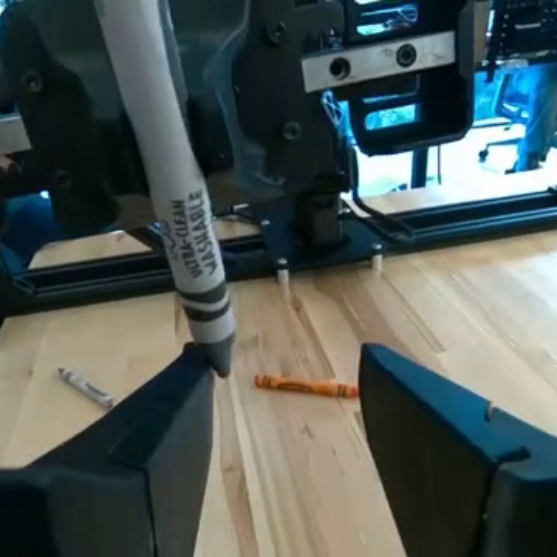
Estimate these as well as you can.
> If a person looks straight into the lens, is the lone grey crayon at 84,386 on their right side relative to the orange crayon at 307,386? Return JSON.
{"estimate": "yes"}
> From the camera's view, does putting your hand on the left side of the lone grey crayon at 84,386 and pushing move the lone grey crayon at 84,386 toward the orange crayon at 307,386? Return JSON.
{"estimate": "yes"}
